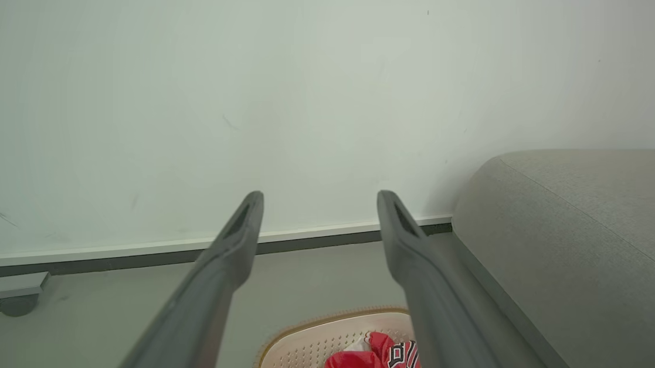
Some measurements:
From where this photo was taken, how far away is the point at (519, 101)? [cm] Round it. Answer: 74 centimetres
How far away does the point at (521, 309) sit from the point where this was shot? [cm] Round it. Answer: 54 centimetres
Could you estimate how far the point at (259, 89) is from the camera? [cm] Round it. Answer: 55 centimetres
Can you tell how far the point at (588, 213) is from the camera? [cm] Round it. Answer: 47 centimetres
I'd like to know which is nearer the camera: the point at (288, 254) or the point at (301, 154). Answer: the point at (301, 154)
